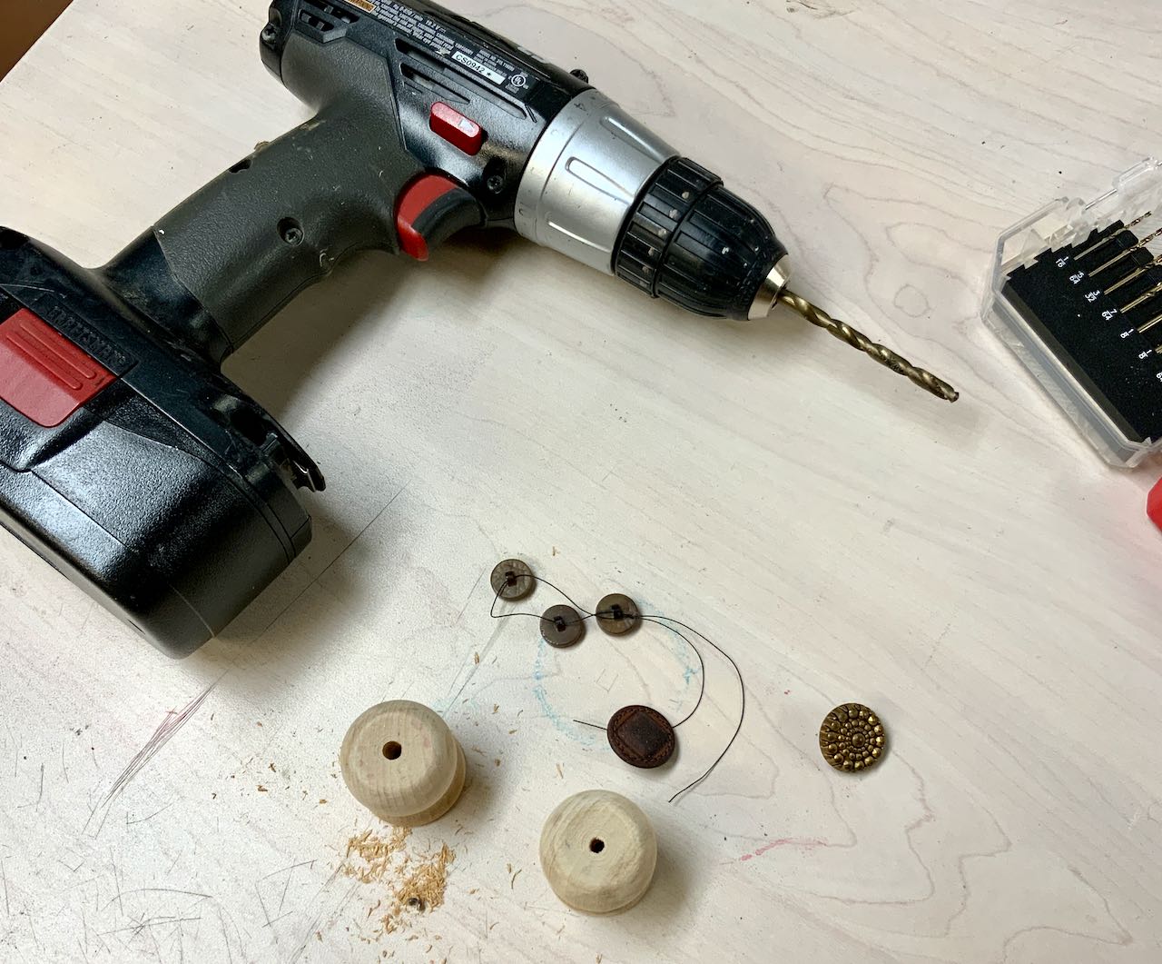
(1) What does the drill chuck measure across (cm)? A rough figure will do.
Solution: 5 centimetres
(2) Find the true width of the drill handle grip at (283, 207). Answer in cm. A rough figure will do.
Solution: 5 centimetres
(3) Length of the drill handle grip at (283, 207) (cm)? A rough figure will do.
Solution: 12 centimetres
